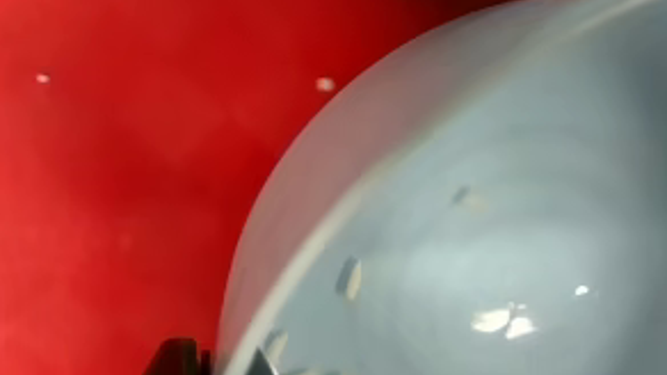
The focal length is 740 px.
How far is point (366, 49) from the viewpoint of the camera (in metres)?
0.114

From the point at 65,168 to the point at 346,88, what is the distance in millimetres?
45

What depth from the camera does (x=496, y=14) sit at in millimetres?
113

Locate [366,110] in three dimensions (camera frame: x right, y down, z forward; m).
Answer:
(0.004, -0.011, 0.104)

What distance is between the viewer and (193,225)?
11.7 centimetres

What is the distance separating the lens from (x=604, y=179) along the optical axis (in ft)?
0.418

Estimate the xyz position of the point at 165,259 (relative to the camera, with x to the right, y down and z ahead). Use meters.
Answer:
(-0.027, 0.012, 0.118)

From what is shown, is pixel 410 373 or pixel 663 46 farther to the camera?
pixel 410 373

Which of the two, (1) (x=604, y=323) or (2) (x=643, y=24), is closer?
(2) (x=643, y=24)

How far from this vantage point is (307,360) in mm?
125

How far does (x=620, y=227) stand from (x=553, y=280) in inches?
0.54

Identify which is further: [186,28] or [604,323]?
[604,323]

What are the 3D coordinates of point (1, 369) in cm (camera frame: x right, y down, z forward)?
(-5.5, 3.0, 11.8)

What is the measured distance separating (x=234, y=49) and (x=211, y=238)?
0.031 m

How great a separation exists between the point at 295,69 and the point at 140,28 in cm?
2.4

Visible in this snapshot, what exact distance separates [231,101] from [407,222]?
0.112ft

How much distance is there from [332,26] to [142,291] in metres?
0.052

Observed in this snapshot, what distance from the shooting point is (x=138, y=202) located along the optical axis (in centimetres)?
11.4

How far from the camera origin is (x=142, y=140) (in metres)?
0.110

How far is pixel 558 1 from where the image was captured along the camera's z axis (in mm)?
112

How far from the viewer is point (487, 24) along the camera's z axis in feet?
0.365
